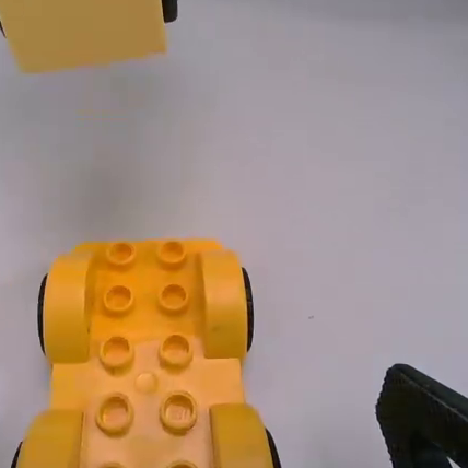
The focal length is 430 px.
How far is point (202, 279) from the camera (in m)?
0.123
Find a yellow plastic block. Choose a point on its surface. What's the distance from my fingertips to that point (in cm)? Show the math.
Where the fingertips would meet: at (174, 390), depth ≈ 9.5 cm
Yellow plastic block: at (65, 18), depth ≈ 8.4 cm
Ahead = object depth − fingertip depth = 8.4 − 9.5 = -1.1 cm
Right of the fingertips ≈ -2.2 cm
Down from the fingertips ≈ -7.8 cm
Total distance = √(ahead² + right² + down²) = √((-1.1)² + (-2.2)² + (-7.8)²) = 8.2 cm
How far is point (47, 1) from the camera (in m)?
0.082
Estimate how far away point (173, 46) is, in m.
0.259
